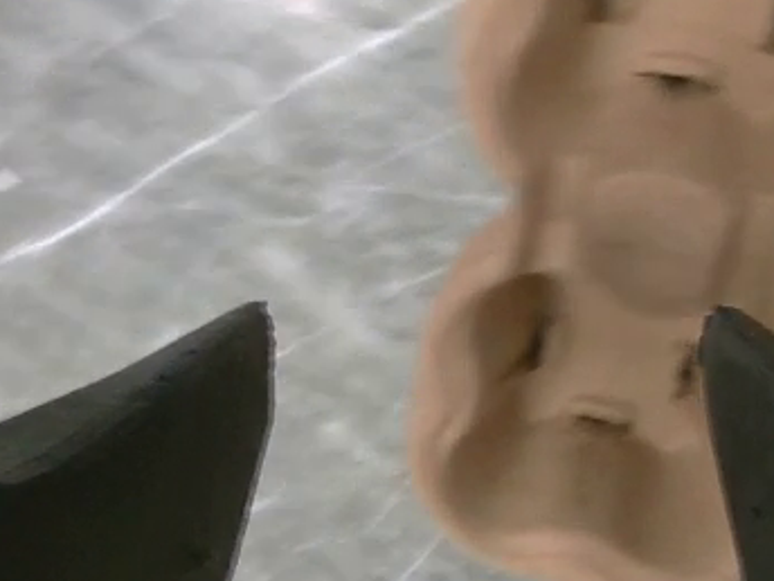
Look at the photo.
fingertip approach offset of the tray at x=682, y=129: 0.08 meters
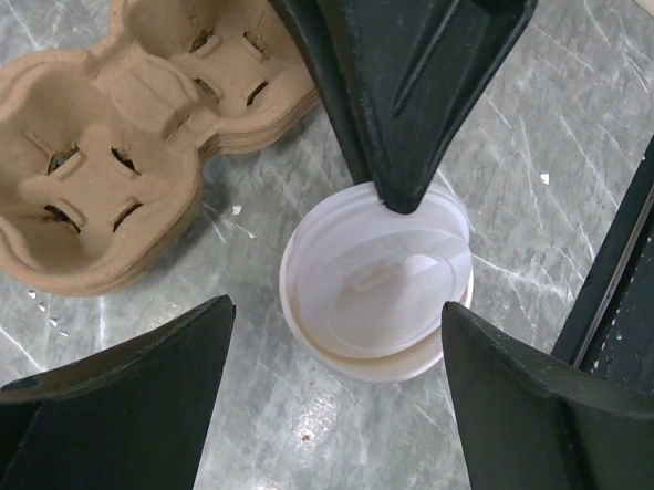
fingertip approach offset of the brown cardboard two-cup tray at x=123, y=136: 0.11 meters
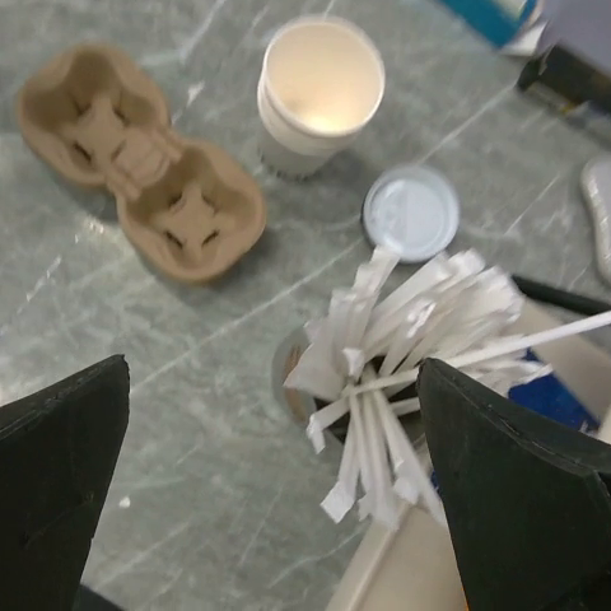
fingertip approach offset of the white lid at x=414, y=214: 0.30 meters
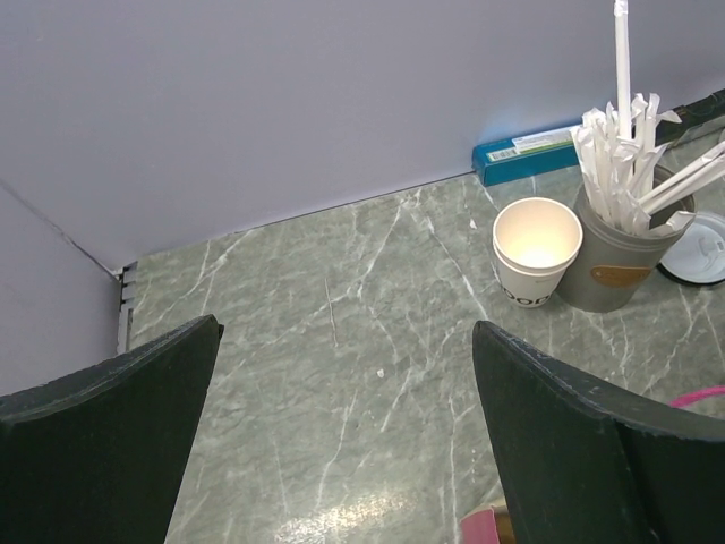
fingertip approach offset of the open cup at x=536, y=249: 0.24 meters
